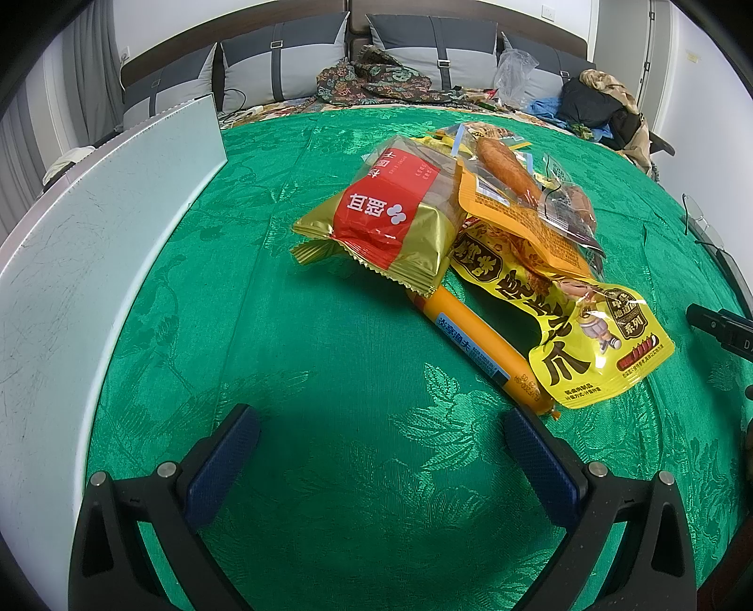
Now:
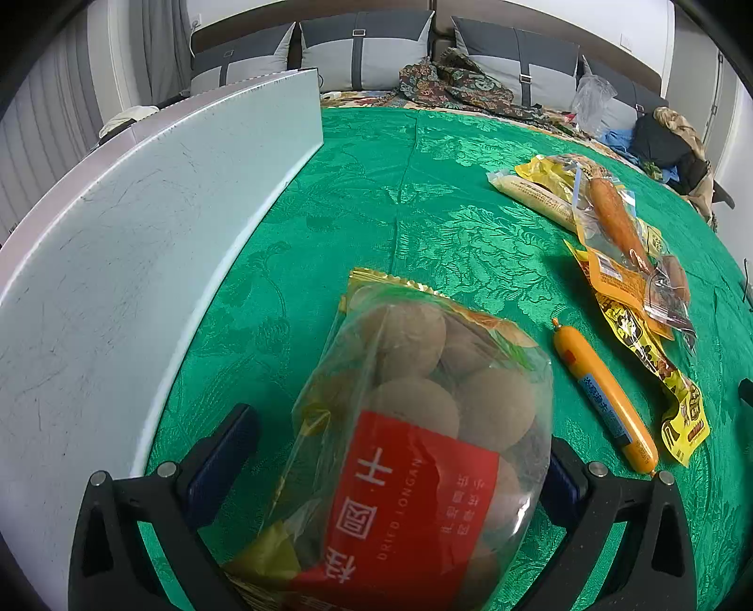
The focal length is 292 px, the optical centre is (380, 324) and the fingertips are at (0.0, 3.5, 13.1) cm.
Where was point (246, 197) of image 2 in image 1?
[151, 223]
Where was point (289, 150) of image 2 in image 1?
[189, 174]
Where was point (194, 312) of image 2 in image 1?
[114, 323]
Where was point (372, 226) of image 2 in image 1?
[251, 226]
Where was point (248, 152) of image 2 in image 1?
[148, 184]
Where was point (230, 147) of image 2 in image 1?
[131, 183]
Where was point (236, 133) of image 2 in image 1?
[135, 170]
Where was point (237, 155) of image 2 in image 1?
[139, 188]
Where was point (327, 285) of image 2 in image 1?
[208, 283]
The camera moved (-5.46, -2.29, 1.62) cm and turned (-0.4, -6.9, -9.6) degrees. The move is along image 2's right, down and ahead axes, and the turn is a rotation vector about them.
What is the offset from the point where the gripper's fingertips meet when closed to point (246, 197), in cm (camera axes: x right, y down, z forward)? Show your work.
Match in image 1: (151, 223)
Lens distortion: too large to triangulate
Depth: about 17.3 cm
Right of the camera: about -9.3 cm
Down from the camera: about -8.8 cm
From the fingertips = (right, down, depth) - fingertips = (-9.3, -8.8, 17.3) - (0.0, 3.5, 13.1) = (-9.3, -12.3, 4.2) cm
Between the fingers? no
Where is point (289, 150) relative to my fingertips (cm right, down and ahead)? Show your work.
Match in image 1: (189, 174)
Lens distortion: too large to triangulate
Depth: about 22.1 cm
Right of the camera: about -8.2 cm
Down from the camera: about -15.8 cm
From the fingertips = (right, down, depth) - fingertips = (-8.2, -15.8, 22.1) - (0.0, 3.5, 13.1) = (-8.2, -19.3, 9.0) cm
Between the fingers? no
